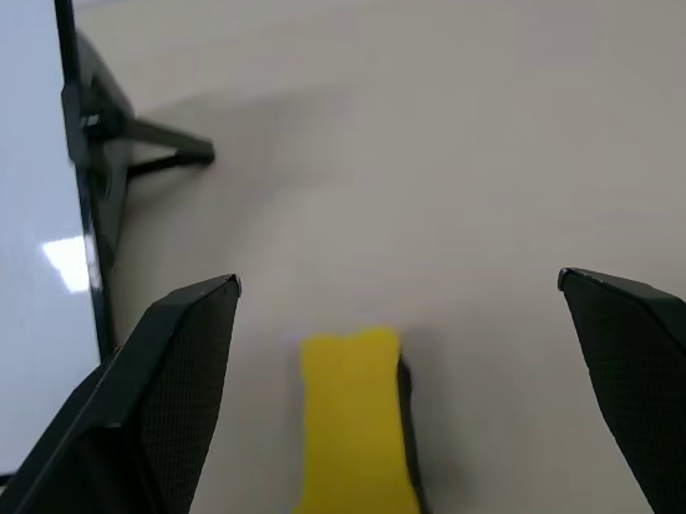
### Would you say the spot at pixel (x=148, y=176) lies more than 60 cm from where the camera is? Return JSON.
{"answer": false}

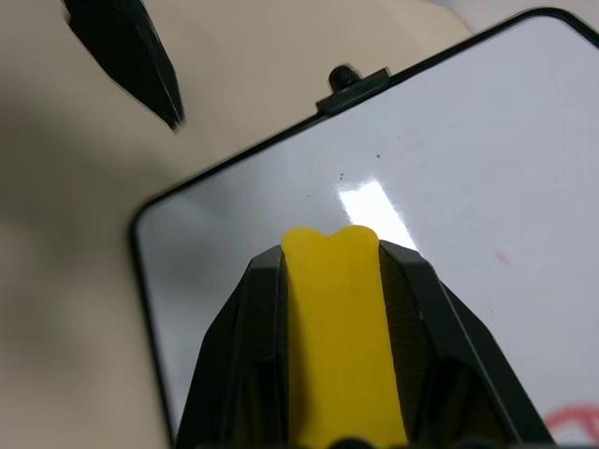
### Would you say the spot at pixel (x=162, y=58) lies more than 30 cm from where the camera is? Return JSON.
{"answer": false}

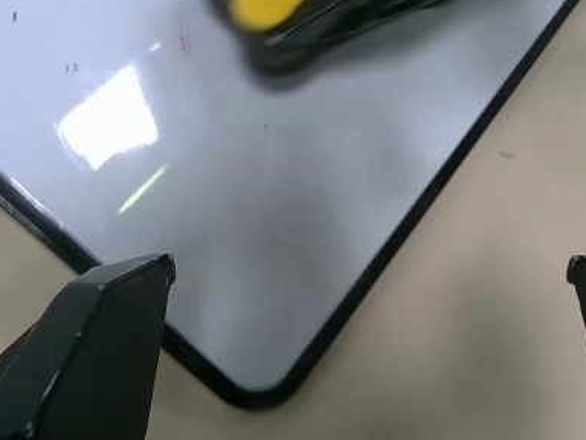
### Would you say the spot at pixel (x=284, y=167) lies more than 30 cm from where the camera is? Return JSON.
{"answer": false}

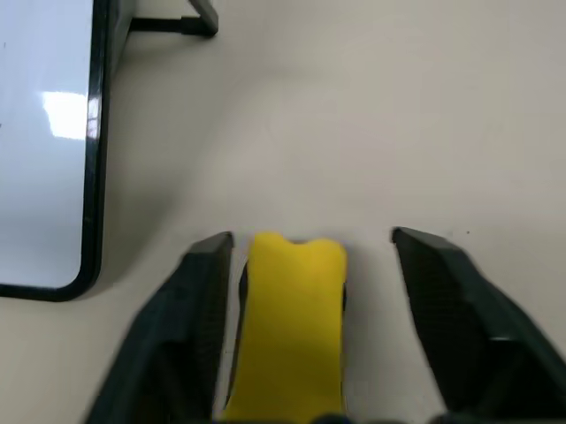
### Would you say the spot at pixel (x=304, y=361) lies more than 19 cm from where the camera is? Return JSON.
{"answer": false}

